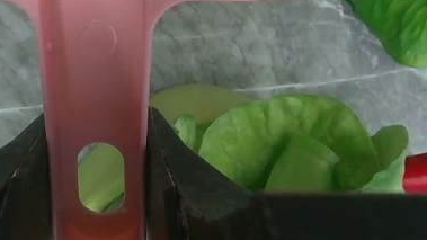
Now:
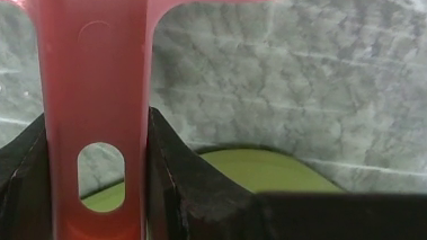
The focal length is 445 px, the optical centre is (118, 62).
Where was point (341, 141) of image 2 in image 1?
[247, 62]
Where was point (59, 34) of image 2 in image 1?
moved
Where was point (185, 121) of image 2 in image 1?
hidden
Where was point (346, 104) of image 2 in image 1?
[231, 22]
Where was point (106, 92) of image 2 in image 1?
moved
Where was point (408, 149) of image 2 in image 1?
[302, 56]
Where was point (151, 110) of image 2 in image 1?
on the gripper
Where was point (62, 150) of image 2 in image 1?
on the gripper
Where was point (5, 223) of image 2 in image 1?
on the gripper
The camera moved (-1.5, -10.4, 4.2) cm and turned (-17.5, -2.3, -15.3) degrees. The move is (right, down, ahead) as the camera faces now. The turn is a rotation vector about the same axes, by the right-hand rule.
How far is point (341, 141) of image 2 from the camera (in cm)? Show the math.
Match in image 1: (247, 62)
Lens distortion: small
With the camera's turn undone = (247, 62) rotated by (17.5, 2.3, 15.3) degrees = (285, -38)
Disparity in y = -38 - 141 = -179 px
Pixels from centre = -38 - 62 = -100 px
Depth = (focal length * move down - pixels from centre * move ahead) / disparity = (445 * (-10.4) - (-100) * 4.2) / (-179) = (-4628 - (-420)) / (-179) = -4208 / (-179) = 23.5 cm
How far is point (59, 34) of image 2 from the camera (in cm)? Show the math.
Match in image 1: it moved, so can't triangulate
Depth by eye ≈ 10.7 cm
